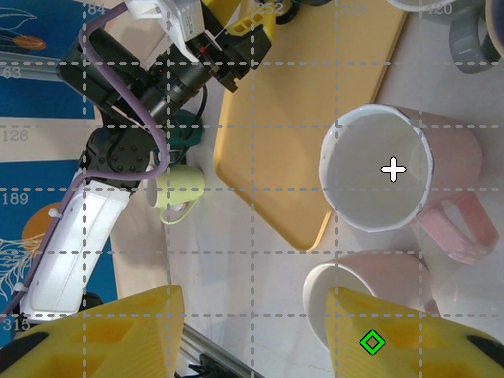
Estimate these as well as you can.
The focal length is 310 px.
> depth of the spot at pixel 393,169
Around 0.279 m.
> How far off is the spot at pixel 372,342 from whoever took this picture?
Around 0.061 m.
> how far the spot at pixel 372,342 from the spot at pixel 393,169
Around 0.248 m.
